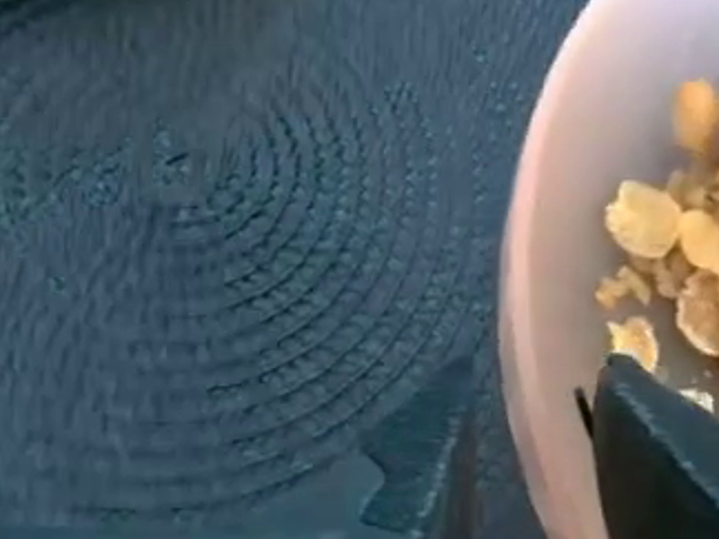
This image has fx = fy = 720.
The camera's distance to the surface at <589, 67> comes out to 4.7 in.
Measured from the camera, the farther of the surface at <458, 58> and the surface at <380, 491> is the surface at <458, 58>.
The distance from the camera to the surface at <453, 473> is 2.9 in.
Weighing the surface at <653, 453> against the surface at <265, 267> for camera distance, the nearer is the surface at <653, 453>.
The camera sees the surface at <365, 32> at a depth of 7.0 in.
